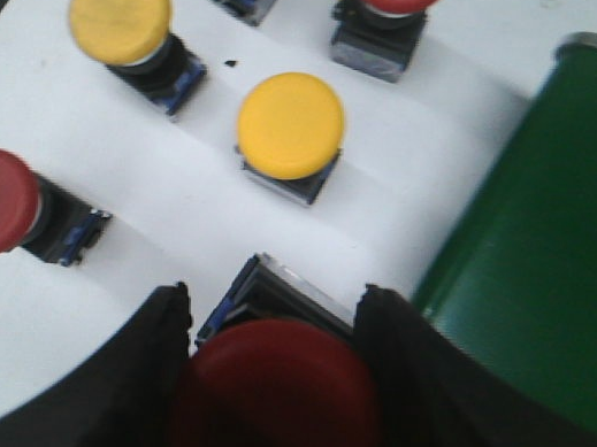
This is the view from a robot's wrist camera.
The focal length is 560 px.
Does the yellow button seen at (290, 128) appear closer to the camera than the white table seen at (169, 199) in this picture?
yes

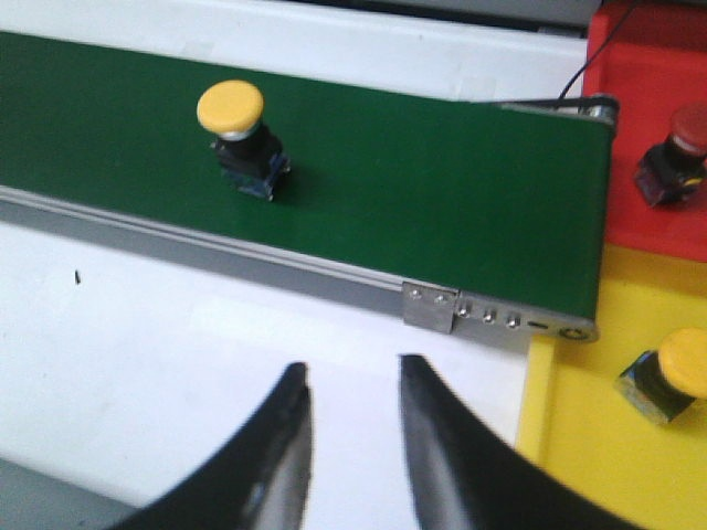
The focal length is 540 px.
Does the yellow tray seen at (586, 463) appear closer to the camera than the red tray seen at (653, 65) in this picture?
yes

